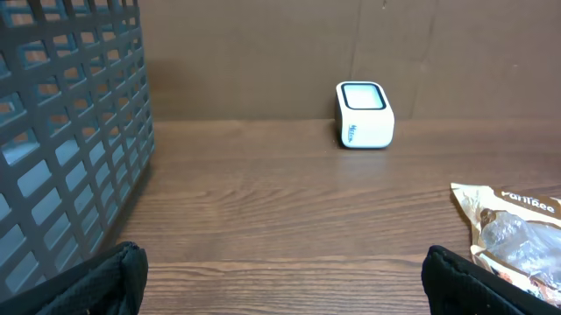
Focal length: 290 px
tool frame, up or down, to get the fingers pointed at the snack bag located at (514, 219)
Down.
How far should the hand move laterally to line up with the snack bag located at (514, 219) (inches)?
Right 9.6 inches.
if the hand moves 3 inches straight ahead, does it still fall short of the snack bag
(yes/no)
Yes.
